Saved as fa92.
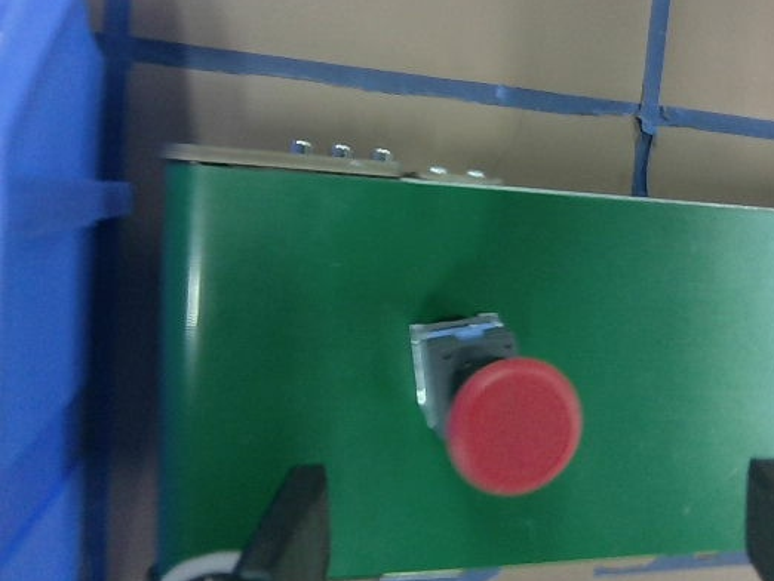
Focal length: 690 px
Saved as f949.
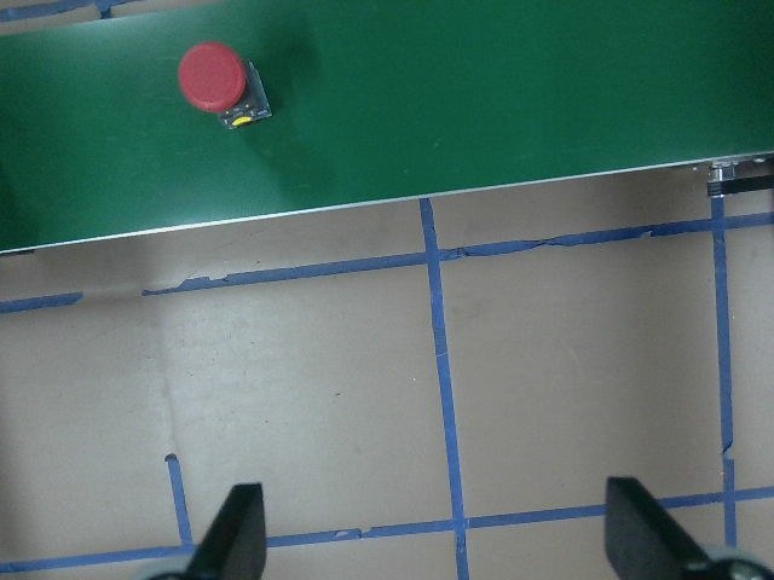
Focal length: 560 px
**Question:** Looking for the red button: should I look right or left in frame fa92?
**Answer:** Right.

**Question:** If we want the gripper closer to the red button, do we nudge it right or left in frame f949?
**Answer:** Left.

